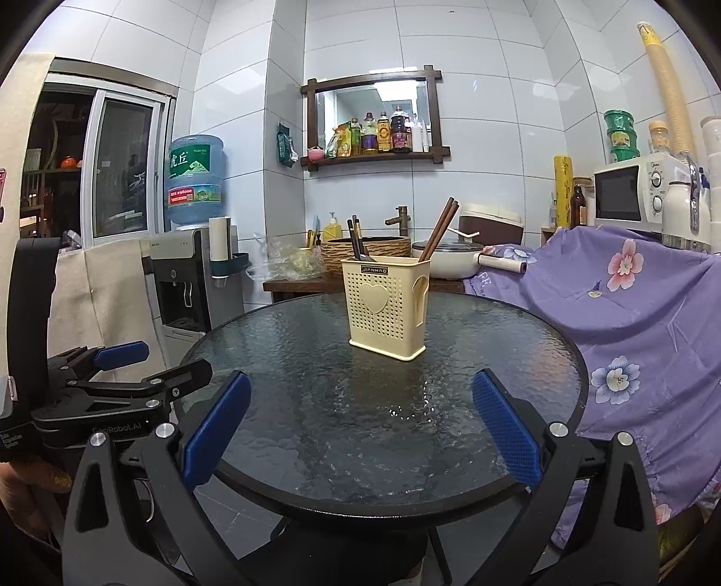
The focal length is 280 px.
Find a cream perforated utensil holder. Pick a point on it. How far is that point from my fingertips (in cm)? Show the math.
Where the fingertips would meet: at (362, 367), depth ~ 12.9 cm
Cream perforated utensil holder: at (386, 291), depth ~ 42.5 cm
Forward = object depth - fingertip depth = 42.5 - 12.9 = 29.6 cm
Right of the fingertips ~ 3.9 cm
Down from the fingertips ~ -3.5 cm
Distance = sqrt(forward**2 + right**2 + down**2) = sqrt(29.6**2 + 3.9**2 + (-3.5)**2) = 30.1 cm
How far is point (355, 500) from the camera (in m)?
0.19
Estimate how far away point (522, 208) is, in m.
1.21
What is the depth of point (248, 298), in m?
1.23
